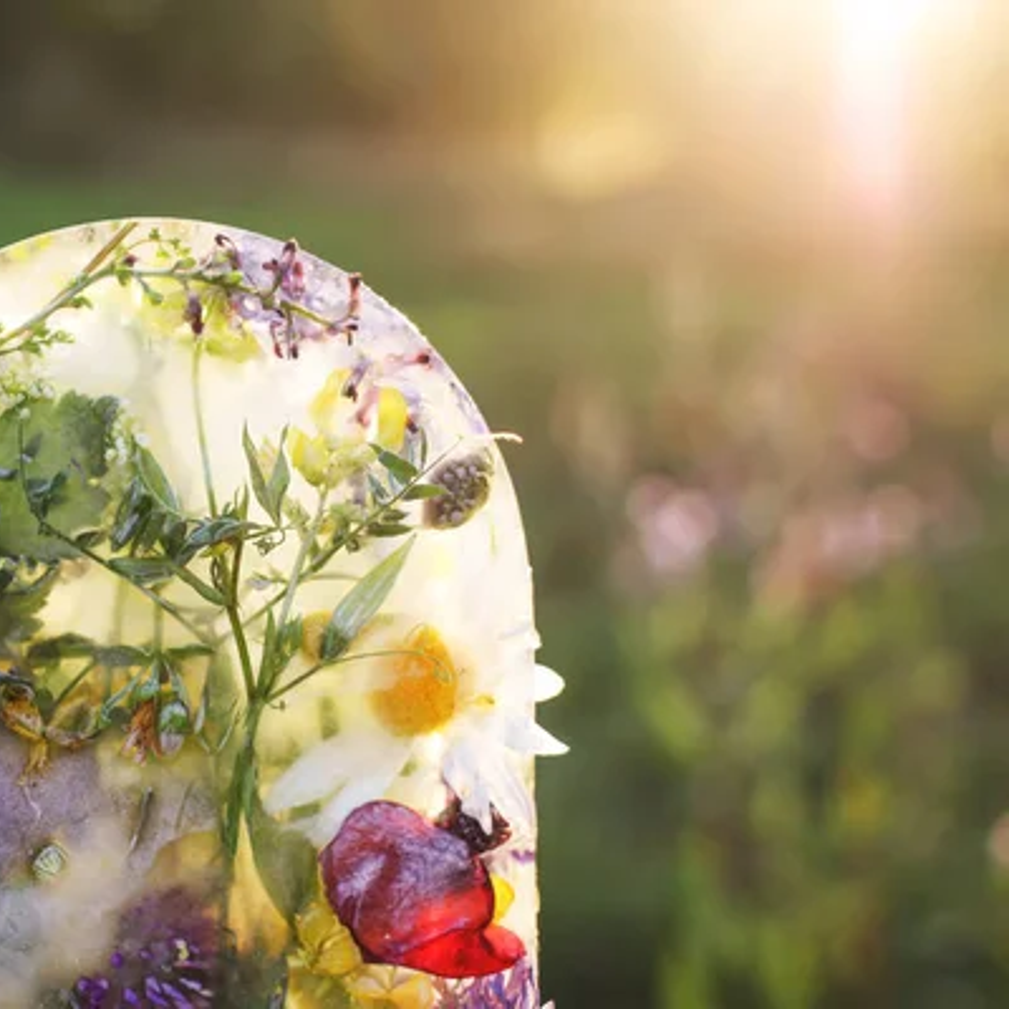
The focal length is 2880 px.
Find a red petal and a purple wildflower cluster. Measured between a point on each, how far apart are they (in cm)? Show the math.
Red petal: at (414, 894), depth ≈ 39.5 cm
Purple wildflower cluster: at (273, 296), depth ≈ 40.2 cm
Offset in the image plane ≈ 8.5 cm
Depth offset = 40.2 − 39.5 = 0.7 cm
Total distance = √(offset in the image plane² + depth offset²) = √(8.5² + 0.7²) = 8.5 cm
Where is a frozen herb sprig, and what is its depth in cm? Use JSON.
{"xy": [180, 283], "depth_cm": 40.1}
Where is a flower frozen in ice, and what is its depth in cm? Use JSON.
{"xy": [419, 735], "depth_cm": 39.9}
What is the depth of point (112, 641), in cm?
39.3
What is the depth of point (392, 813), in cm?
39.5
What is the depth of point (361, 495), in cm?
39.8
